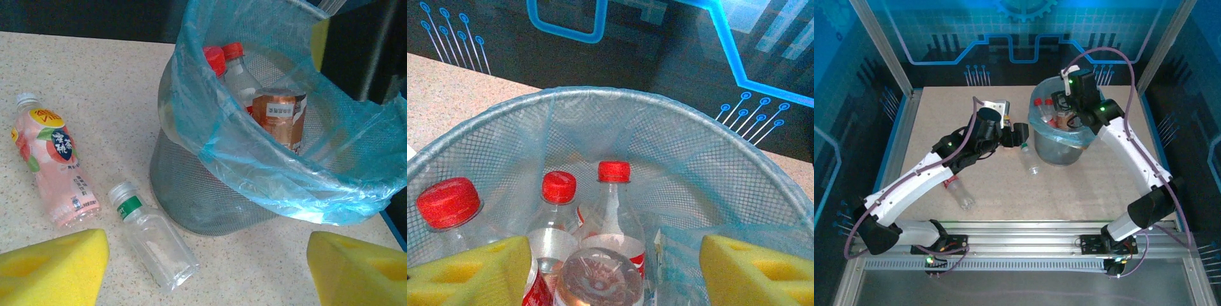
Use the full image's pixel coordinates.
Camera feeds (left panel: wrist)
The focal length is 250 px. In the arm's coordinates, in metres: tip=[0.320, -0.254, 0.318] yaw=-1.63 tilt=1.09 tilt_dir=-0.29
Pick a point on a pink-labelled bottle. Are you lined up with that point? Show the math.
Pink-labelled bottle: at (56, 172)
Going straight down, the gripper lands at: (117, 290)
Gap right in the image ≈ -0.109 m
Gap up in the image ≈ 0.128 m
Image right, in the arm's axes = (cos(yaw), sin(yaw)) = (cos(-1.63), sin(-1.63)) = (-0.059, -0.998)
Image up, in the arm's axes = (-sin(yaw), cos(yaw)) = (0.998, -0.059)
Move = gap right * image right + gap up * image up = -0.109 * (-0.059, -0.998) + 0.128 * (0.998, -0.059) = (0.134, 0.101) m
Goal = tip + move = (0.320, -0.254) + (0.134, 0.101) = (0.454, -0.153) m
Distance to move = sqrt(0.134^2 + 0.101^2) = 0.168 m
Lined up (within 0.02 m)? 0.168 >= 0.02, so no
